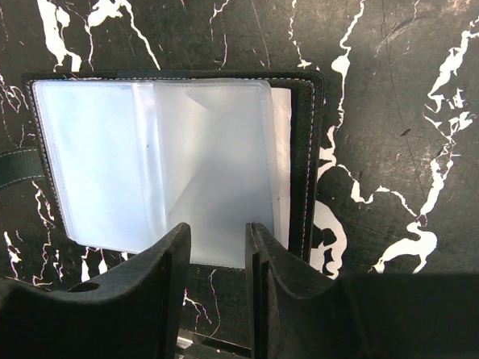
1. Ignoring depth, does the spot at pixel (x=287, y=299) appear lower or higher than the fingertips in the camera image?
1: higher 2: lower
2: lower
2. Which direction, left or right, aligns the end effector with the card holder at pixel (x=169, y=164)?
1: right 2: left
2: left
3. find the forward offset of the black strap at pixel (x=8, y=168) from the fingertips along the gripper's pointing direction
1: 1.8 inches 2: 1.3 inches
1: 1.8 inches
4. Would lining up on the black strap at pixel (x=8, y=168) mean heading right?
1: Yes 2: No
2: No
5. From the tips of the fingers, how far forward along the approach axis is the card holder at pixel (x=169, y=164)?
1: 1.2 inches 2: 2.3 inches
1: 1.2 inches
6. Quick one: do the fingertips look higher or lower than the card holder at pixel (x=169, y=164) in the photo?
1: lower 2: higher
1: lower
